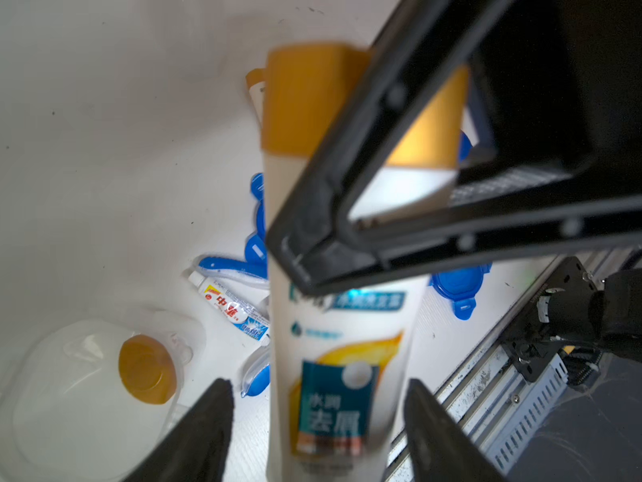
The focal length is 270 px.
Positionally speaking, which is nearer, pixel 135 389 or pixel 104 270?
pixel 135 389

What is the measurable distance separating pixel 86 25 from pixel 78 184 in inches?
6.70

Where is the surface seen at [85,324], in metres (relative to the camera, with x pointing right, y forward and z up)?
(-0.219, 0.247, -0.073)

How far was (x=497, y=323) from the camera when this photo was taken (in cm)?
37.3

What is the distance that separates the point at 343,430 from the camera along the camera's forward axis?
7.1cm

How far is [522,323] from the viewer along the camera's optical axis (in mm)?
372

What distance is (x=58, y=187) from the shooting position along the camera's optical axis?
258 millimetres

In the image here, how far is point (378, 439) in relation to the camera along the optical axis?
7.4 centimetres

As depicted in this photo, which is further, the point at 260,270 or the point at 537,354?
the point at 537,354

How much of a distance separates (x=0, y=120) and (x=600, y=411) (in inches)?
31.32

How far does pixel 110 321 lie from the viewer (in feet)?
0.827

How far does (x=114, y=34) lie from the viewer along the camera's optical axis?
0.296 meters

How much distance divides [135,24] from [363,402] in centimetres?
42.3

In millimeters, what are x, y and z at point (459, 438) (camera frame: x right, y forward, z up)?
(34, 67, -46)

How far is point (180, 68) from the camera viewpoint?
310mm

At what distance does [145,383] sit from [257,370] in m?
0.137

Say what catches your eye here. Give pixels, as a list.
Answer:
- white gold-capped bottle (343, 333)

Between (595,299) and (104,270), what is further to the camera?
(595,299)
